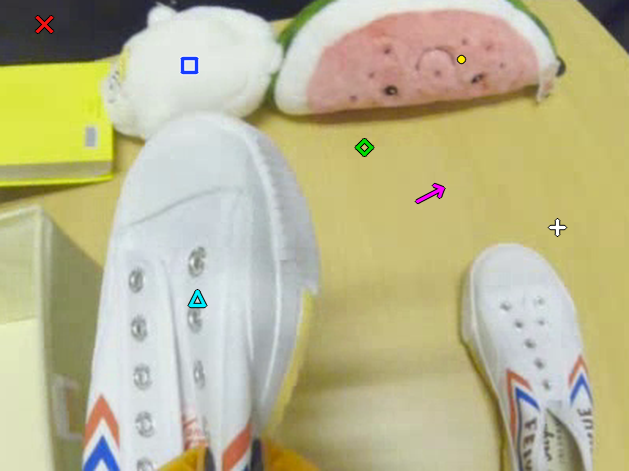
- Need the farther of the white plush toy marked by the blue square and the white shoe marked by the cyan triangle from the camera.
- The white plush toy.
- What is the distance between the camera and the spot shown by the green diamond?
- 485 mm.
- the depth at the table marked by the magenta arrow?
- 450 mm.
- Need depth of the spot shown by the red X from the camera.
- 559 mm.
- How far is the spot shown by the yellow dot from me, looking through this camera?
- 431 mm.
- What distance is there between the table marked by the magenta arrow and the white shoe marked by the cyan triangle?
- 347 mm.
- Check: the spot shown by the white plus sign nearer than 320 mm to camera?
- No.
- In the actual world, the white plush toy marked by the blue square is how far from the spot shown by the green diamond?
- 187 mm.
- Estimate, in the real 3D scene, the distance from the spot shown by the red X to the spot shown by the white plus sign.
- 670 mm.
